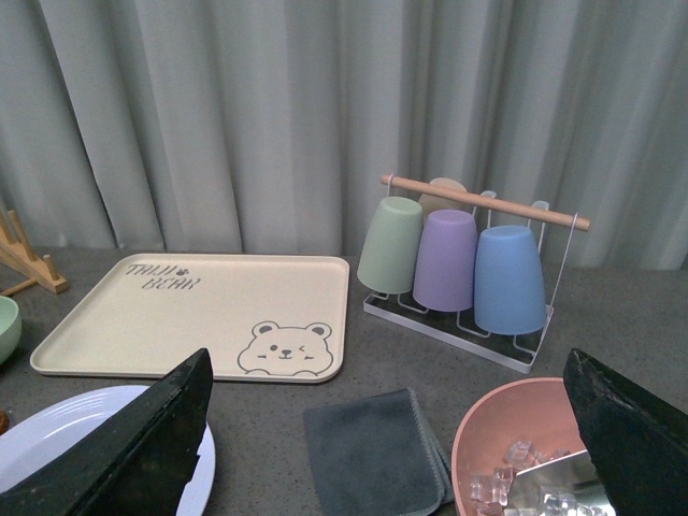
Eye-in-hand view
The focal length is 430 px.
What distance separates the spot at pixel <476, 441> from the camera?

0.344 metres

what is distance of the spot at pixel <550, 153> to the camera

0.642 metres

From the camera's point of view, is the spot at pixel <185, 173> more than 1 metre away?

No

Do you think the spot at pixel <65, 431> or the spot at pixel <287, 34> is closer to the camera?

The spot at pixel <65, 431>

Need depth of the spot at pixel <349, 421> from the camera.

0.433 metres

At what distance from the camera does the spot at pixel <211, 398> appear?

0.474 metres

